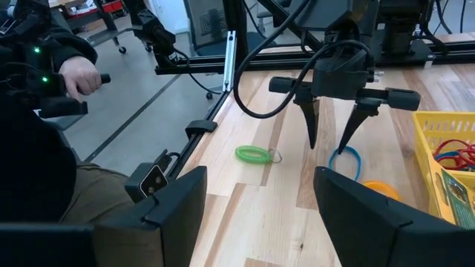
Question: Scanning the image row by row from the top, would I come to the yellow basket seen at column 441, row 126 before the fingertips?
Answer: yes

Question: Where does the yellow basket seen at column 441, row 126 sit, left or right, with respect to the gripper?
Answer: right

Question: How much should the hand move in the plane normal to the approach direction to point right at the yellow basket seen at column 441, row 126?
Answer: right 10.0 inches, down 1.7 inches

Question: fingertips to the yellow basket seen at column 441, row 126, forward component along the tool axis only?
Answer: 7.9 inches

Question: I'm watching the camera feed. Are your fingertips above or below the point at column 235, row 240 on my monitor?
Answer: above

